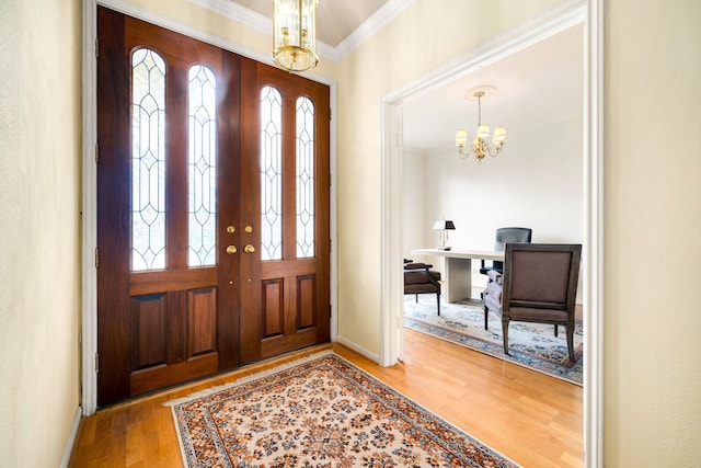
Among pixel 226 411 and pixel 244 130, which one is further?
pixel 244 130

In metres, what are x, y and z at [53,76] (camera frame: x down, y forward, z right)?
(-0.65, 1.25, -1.23)

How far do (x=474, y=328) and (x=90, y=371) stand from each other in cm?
334

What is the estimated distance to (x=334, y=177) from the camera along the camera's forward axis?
9.86ft

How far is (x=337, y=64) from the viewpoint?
3.02 metres

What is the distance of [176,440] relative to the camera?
5.33 feet

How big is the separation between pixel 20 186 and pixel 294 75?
7.56ft

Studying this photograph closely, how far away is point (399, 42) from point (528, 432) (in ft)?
9.06

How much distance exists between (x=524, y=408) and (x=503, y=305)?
37.9 inches

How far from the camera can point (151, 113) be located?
209 centimetres

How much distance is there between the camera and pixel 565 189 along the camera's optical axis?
189 inches

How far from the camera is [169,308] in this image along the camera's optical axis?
2139 mm

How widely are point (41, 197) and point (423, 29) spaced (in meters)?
2.38

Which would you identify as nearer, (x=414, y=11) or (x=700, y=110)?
(x=700, y=110)

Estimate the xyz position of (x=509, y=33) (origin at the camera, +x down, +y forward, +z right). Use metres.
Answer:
(-1.11, 1.68, 0.88)

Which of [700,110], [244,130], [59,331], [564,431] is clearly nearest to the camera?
[700,110]

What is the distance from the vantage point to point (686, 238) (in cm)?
116

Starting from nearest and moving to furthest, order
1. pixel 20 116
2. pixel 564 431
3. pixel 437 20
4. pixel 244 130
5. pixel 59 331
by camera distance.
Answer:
pixel 20 116
pixel 59 331
pixel 564 431
pixel 437 20
pixel 244 130

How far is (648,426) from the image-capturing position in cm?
123

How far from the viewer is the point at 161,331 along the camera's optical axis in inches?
83.3

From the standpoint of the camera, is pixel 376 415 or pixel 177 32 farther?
pixel 177 32

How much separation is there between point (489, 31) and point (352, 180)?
1.51m

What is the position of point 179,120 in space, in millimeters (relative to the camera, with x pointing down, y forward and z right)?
(-817, 2172, -1230)
